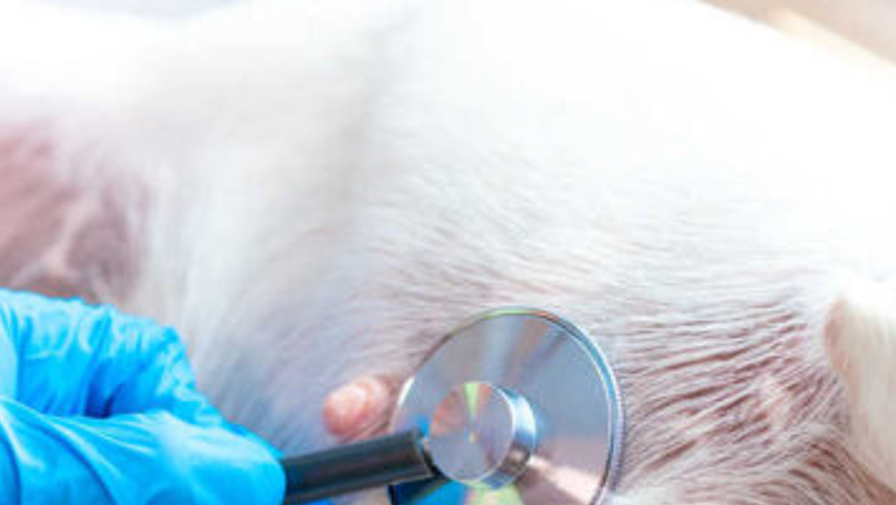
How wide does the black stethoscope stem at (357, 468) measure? roughly 0.8 cm
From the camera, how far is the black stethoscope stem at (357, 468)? Roughly 34.7 cm.
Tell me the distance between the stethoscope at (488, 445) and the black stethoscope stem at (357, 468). ~2.5 cm
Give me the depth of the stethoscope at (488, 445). About 34.0 cm from the camera.
